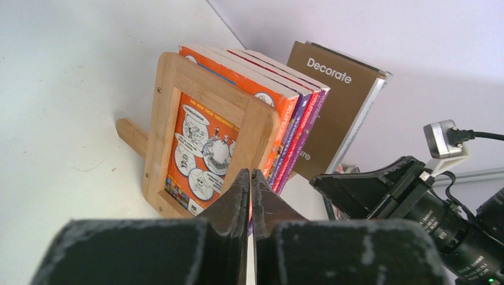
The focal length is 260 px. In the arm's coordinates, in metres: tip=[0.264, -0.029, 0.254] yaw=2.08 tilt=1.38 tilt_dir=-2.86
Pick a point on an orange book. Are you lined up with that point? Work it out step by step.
Orange book: pixel (205, 133)
Where the gripper would land, going straight down: (93, 214)
Error right in the image ≈ 0.039 m
Error up in the image ≈ 0.071 m
Image right, in the arm's axes = (cos(yaw), sin(yaw)) = (cos(2.08), sin(2.08)) = (-0.487, 0.873)
Image up, in the arm's axes = (-sin(yaw), cos(yaw)) = (-0.873, -0.487)
Move = error right · image right + error up · image up = 0.039 · (-0.487, 0.873) + 0.071 · (-0.873, -0.487) = (-0.081, -0.001) m
Target = tip + move = (0.264, -0.029) + (-0.081, -0.001) = (0.183, -0.030) m
Distance to move = √((-0.081)² + (-0.001)²) = 0.081 m
Lined up (within 0.02 m)? 0.081 ≥ 0.02, so no
